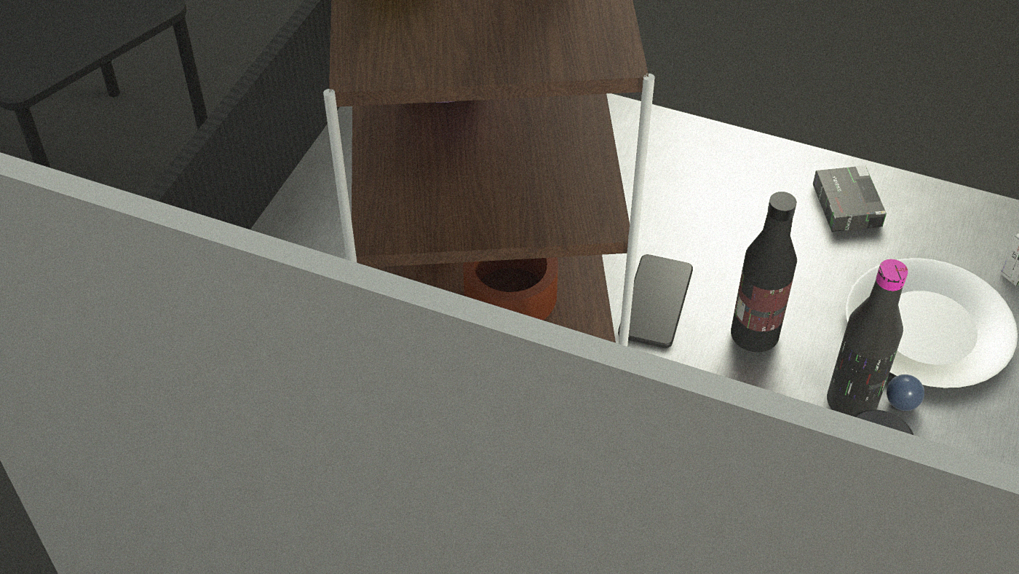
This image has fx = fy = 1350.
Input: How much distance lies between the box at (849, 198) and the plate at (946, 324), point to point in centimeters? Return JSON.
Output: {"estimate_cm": 22}
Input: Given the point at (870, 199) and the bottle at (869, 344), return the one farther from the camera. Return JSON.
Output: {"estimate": "point at (870, 199)"}
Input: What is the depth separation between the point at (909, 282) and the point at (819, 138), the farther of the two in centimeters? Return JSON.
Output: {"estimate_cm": 147}
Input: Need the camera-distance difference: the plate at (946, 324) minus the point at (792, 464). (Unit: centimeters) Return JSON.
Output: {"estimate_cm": 77}
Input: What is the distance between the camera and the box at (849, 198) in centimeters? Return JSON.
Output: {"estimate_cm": 178}
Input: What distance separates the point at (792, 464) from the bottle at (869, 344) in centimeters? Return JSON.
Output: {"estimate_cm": 61}
